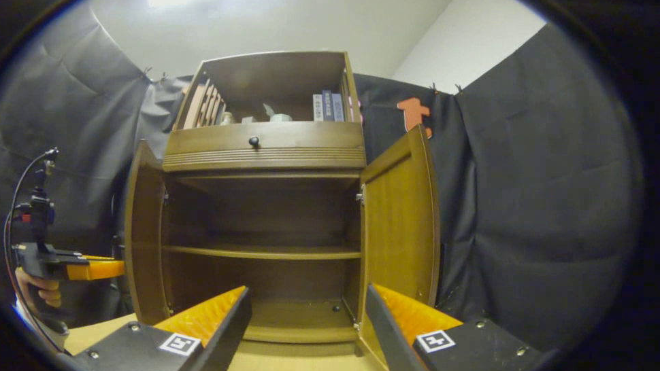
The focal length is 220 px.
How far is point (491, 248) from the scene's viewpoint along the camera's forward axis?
2.440 feet

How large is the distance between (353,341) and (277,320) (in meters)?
0.248

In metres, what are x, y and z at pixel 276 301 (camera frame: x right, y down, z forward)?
(-0.196, 0.506, 0.710)

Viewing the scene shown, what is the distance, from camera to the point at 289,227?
0.775 m

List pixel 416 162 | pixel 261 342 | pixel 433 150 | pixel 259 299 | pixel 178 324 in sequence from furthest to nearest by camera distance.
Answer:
pixel 433 150 → pixel 259 299 → pixel 261 342 → pixel 416 162 → pixel 178 324

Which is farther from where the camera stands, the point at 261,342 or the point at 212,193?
the point at 212,193

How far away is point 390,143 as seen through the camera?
3.160ft

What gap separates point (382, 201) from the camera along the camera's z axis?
401 millimetres

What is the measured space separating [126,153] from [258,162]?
0.693m

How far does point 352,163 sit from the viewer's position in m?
0.493

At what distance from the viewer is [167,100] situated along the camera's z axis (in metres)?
0.811

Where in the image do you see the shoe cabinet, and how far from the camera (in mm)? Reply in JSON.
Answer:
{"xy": [265, 221], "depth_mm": 768}

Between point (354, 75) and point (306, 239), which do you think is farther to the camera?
point (354, 75)

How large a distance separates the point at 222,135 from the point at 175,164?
0.146 meters

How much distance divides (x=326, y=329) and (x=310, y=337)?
68mm

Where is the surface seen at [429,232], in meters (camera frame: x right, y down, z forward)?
(0.121, 0.062, 0.237)

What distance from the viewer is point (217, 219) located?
736 millimetres

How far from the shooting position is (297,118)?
909 mm
